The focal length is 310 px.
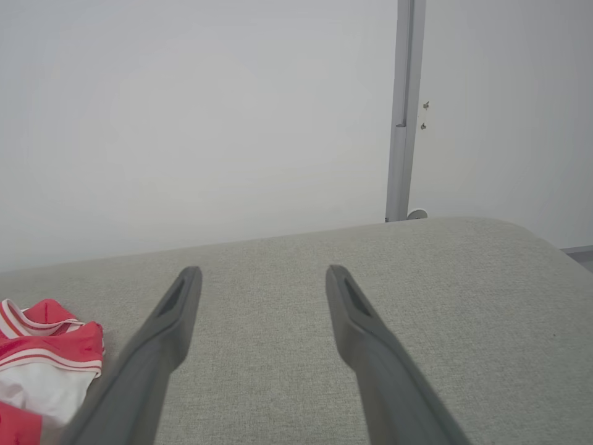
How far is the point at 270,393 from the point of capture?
0.806ft

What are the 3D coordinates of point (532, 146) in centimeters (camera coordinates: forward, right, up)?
(67.9, 48.0, 15.5)

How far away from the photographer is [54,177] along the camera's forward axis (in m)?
0.534

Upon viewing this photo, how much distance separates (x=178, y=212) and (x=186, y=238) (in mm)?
60

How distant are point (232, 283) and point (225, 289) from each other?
14mm

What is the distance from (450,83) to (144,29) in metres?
0.547

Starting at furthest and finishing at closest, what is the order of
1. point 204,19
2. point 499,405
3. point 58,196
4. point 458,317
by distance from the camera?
point 58,196 > point 204,19 > point 458,317 > point 499,405

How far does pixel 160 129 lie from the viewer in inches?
20.65

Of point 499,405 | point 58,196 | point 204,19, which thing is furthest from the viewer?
point 58,196

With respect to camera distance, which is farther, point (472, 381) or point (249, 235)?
point (249, 235)

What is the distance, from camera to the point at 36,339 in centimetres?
23.2

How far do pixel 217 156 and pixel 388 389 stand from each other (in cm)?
54.4

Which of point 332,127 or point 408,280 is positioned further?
point 332,127

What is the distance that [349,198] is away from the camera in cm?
64.0

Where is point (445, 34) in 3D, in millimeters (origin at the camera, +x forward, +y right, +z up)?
(561, 259, 329)

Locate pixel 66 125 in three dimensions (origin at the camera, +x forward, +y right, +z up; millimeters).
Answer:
(496, -411, 175)

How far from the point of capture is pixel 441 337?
0.289m

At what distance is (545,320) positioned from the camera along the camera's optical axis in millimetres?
303

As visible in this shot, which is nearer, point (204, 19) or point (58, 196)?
point (204, 19)

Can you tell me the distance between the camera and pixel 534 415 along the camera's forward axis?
22.7 centimetres

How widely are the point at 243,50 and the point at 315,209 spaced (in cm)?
32.2

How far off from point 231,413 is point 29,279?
417 millimetres

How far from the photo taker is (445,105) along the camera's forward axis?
62.0 cm
